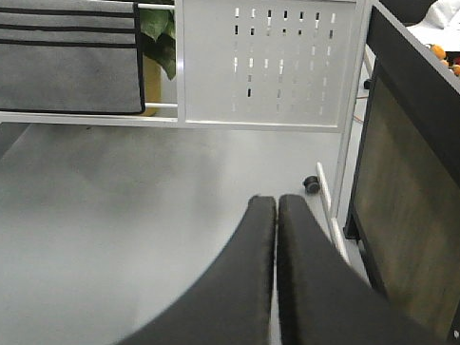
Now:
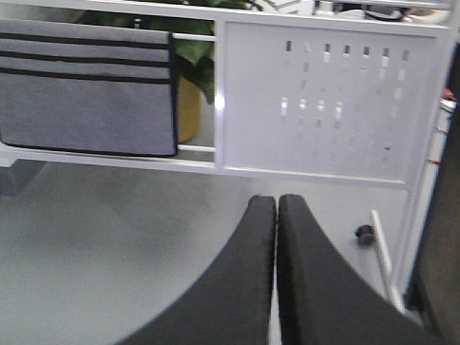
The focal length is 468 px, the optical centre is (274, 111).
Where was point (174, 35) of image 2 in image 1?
[139, 5]
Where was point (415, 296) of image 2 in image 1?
[352, 227]
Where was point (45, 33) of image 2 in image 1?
[24, 6]
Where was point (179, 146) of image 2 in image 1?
[145, 104]
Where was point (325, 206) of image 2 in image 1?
[279, 165]
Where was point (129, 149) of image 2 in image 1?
[102, 108]
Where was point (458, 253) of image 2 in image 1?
[381, 178]
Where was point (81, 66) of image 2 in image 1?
[57, 34]
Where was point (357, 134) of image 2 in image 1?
[298, 87]
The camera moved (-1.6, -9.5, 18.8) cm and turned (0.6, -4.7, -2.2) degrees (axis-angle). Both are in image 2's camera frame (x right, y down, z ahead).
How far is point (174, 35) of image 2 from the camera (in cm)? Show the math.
Match in image 1: (139, 5)
Lens distortion: small
Corrected for the turn = (139, 5) rotated by (-0.6, 4.7, 2.2) degrees = (184, 8)
Parallax in y = 8 − 35 = -27 px
Pixels from centre = 8 − 111 = -103 px
Depth = (focal length × move down − pixels from centre × move ahead) ÷ parallax = (468 × (-9.5) − (-103) × 18.8) ÷ (-27) = (-4446 − (-1936.4)) ÷ (-27) = -2509.6 ÷ (-27) = 92.9 cm
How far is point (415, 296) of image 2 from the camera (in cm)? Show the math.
Match in image 1: (352, 227)
Lens distortion: small
Corrected for the turn = (352, 227) rotated by (-0.6, 4.7, 2.2) degrees = (388, 238)
Parallax in y = 238 − 296 = -58 px
Pixels from centre = 238 − 111 = 127 px
Depth = (focal length × move down − pixels from centre × move ahead) ÷ parallax = (468 × (-9.5) − 127 × 18.8) ÷ (-58) = (-4446 − 2387.6) ÷ (-58) = -6833.6 ÷ (-58) = 117.8 cm
